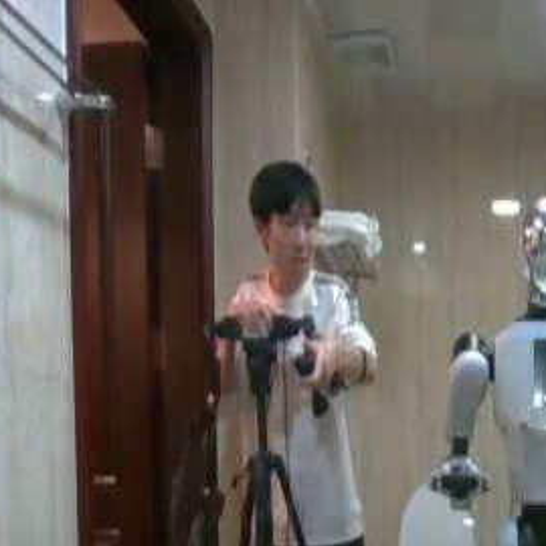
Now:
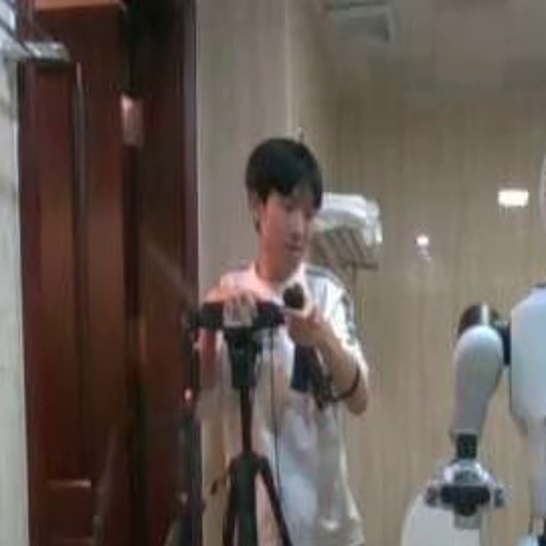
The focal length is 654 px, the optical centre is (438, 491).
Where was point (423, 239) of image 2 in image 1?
[420, 247]
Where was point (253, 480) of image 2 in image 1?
[269, 475]
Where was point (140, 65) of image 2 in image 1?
[161, 98]
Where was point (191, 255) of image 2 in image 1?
[207, 267]
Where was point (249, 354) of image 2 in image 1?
[265, 363]
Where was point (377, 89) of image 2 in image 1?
[377, 109]
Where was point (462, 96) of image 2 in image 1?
[456, 115]
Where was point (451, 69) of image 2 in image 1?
[447, 91]
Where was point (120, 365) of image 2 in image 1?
[144, 370]
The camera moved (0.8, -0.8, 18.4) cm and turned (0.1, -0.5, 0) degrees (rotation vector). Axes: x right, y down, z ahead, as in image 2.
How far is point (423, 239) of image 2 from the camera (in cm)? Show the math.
In image 1: (420, 247)
Lens distortion: small, but non-square pixels can throw off triangulation
Estimated depth ≈ 282.4 cm
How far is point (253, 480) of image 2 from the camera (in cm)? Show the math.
In image 1: (269, 475)
Lens distortion: small
Corrected for the turn = (269, 475) rotated by (-0.1, 0.5, 0) degrees = (275, 476)
Disparity in x = 275 - 253 = 22 px
Pixels from centre = 275 - 438 = -163 px
Depth = (focal length × move right - pixels from centre × move ahead) / disparity = (654 × 0.8 - (-163) × 18.4) / 22 = (523.2 - (-2999.2)) / 22 = 3522.4 / 22 = 160.1 cm
